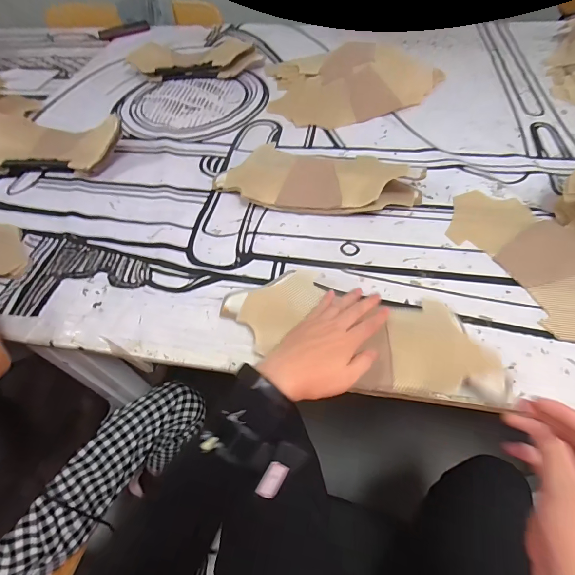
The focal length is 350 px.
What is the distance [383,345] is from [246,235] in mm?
291

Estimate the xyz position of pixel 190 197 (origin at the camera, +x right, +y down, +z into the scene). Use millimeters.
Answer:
(-183, -171, 655)

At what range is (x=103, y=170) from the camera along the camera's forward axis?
714mm

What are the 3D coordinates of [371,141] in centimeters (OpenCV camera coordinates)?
(17.1, -29.8, 70.6)

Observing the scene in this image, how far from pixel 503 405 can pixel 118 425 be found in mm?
660

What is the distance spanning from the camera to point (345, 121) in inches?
29.50

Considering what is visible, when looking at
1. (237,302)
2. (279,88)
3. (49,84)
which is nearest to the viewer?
(237,302)

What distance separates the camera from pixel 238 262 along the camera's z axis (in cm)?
55.3

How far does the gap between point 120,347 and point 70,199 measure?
0.378m

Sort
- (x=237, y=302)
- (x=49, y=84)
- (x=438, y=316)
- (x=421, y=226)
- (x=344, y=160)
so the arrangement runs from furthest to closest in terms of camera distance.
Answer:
1. (x=49, y=84)
2. (x=344, y=160)
3. (x=421, y=226)
4. (x=237, y=302)
5. (x=438, y=316)

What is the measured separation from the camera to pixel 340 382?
1.260 feet

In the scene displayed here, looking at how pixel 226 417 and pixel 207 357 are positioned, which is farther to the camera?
pixel 207 357

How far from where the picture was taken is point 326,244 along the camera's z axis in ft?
1.850

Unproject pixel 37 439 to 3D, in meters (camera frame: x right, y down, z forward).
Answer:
(-0.544, 0.330, 0.752)

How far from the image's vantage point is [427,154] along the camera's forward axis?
2.165 ft

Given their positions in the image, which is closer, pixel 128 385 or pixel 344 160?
pixel 344 160

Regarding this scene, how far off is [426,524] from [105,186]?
2.822ft

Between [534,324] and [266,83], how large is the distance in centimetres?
79.3

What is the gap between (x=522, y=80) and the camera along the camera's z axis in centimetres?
78.0

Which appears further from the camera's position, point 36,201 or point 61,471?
point 36,201

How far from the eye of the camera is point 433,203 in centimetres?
59.8

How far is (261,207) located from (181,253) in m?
0.164

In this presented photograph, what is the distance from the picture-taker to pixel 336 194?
0.597m
